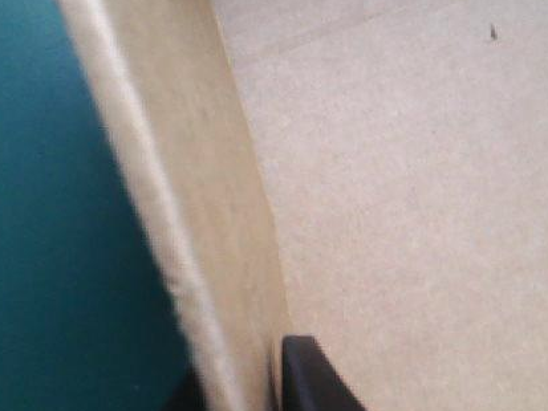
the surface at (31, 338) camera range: 17.4cm
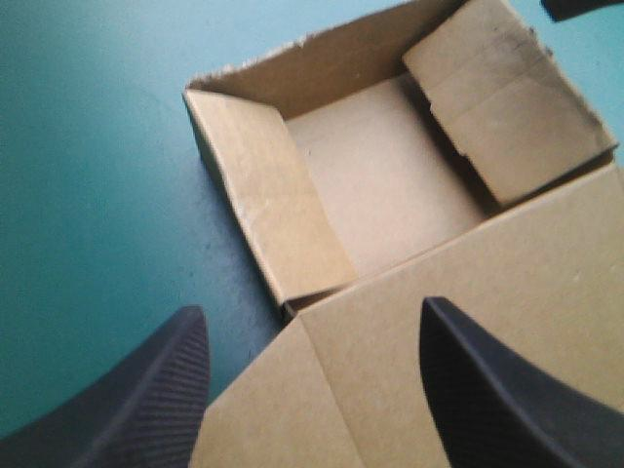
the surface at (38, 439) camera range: 6.6cm
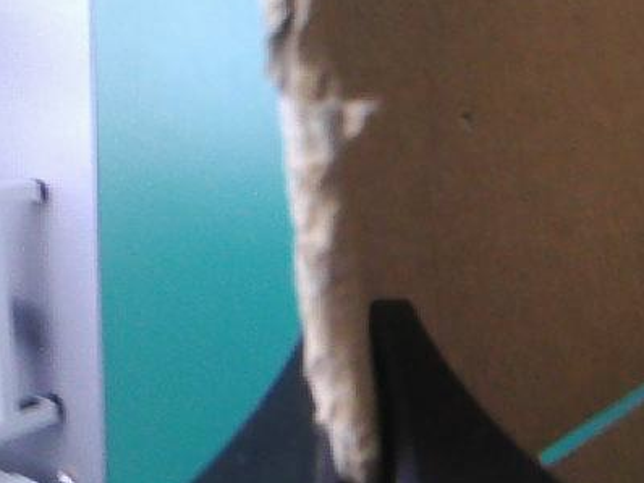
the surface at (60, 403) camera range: 241.4cm
